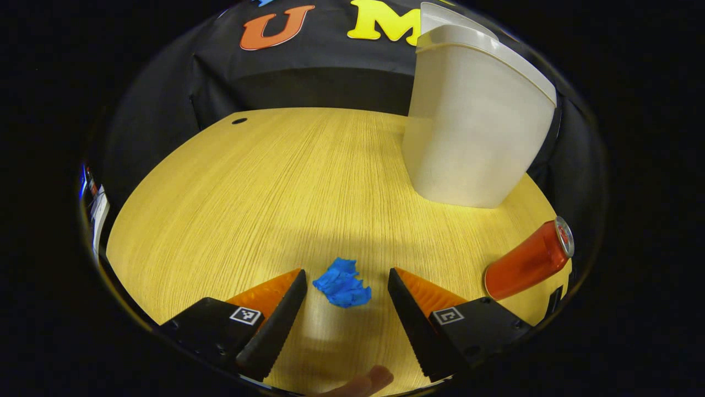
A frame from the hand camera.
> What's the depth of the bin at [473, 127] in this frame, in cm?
approximately 13.0 centimetres
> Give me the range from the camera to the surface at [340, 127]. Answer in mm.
approximately 363 millimetres
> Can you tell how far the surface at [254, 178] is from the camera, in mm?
approximately 222 millimetres
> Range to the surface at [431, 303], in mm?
approximately 82 millimetres
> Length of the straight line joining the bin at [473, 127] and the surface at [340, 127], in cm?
approximately 29.4 centimetres
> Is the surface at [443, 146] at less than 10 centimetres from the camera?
no
